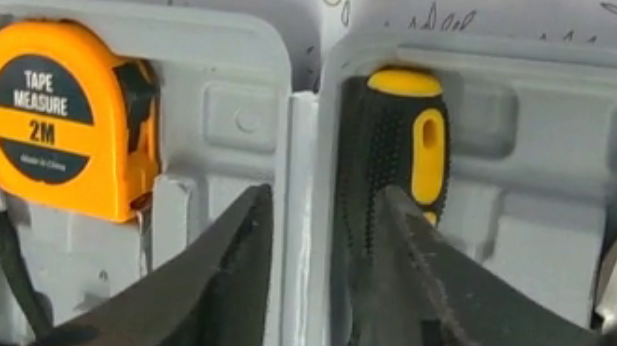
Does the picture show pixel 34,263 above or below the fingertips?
Pixel 34,263 appears below the fingertips in the picture.

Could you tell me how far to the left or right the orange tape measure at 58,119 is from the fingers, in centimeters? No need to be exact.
8 cm to the left, more or less.

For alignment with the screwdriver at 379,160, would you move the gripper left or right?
Right!

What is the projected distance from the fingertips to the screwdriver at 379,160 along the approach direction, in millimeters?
Roughly 23 mm.

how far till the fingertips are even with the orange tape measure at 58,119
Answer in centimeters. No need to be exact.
Around 6 cm forward.

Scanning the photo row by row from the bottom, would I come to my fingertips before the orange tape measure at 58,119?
Yes.

